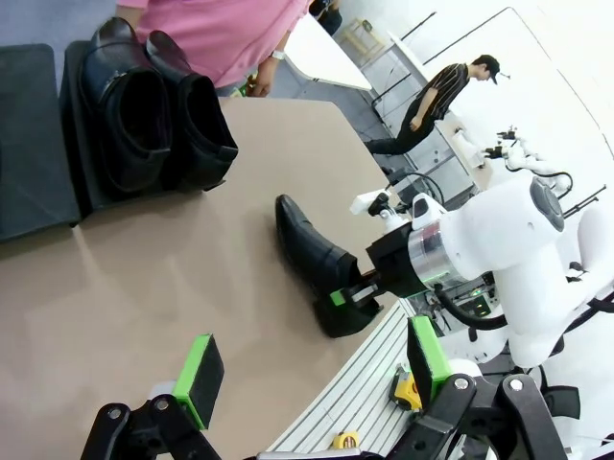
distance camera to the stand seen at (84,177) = 34.7 cm.
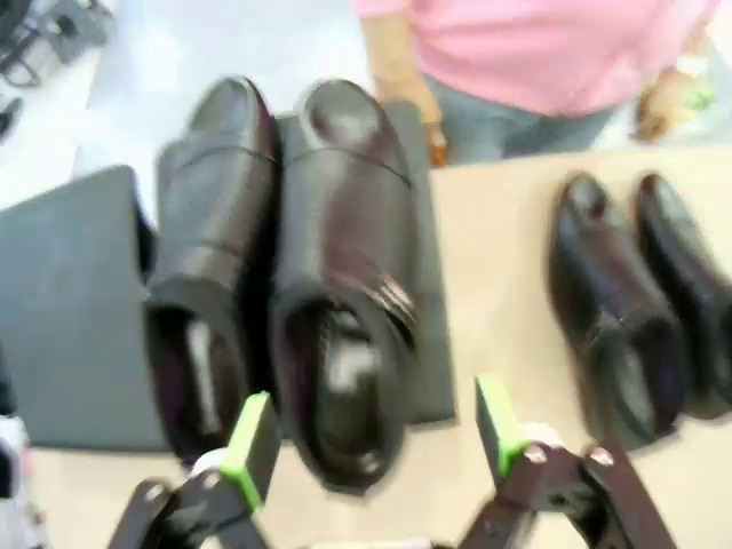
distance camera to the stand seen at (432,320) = 29.1 cm.
